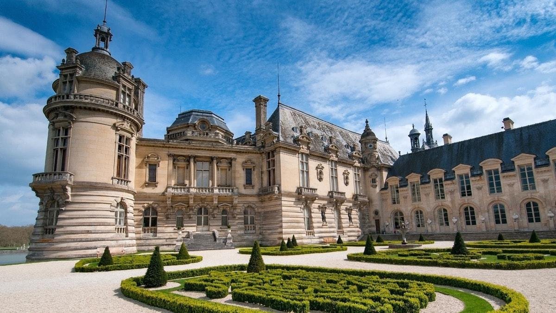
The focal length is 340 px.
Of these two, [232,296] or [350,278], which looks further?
[350,278]

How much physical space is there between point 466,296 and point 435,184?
1395 inches

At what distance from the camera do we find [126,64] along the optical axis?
1369 inches

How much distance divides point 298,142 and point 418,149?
40003 millimetres

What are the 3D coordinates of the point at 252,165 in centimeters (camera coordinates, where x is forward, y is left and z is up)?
(3906, 293, -100)

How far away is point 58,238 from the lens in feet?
86.4

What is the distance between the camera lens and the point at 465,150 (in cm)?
4253

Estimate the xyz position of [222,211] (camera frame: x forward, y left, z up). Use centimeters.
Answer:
(3672, 593, -585)

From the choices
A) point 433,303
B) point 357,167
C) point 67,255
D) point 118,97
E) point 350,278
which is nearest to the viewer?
point 433,303

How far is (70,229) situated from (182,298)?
21.6 metres

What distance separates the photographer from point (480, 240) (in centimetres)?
3469

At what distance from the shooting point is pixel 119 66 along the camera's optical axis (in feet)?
108

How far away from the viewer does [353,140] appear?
53438 mm

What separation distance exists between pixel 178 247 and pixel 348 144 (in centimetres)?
2888

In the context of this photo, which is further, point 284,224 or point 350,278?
point 284,224

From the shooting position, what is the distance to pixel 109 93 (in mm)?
30969

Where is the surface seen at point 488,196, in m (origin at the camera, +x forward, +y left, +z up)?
(38.06, -23.37, -4.47)

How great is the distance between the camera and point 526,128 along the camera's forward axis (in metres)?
38.9

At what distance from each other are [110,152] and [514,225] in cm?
4042

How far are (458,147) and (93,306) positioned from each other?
146 feet

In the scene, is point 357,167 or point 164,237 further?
point 357,167

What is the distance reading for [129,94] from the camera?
3325cm

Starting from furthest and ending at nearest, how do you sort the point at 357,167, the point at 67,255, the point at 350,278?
the point at 357,167 > the point at 67,255 > the point at 350,278
